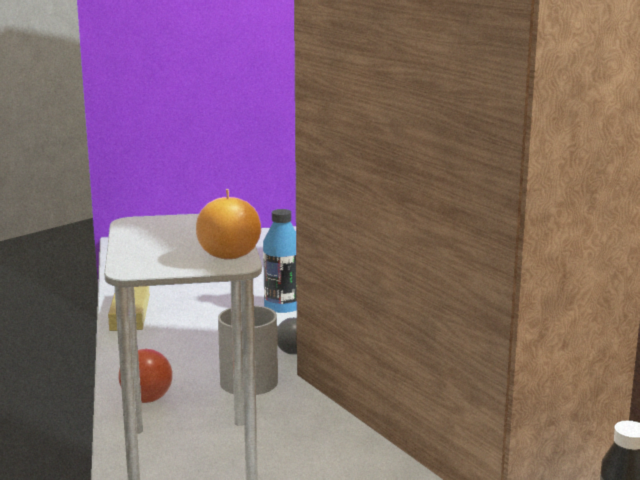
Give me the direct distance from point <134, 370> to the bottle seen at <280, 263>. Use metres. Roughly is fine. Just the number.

0.4

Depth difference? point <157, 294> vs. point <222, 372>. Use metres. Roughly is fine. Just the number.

0.3

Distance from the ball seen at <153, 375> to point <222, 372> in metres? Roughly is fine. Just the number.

0.1

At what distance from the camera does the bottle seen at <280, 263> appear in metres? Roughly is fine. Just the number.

1.5

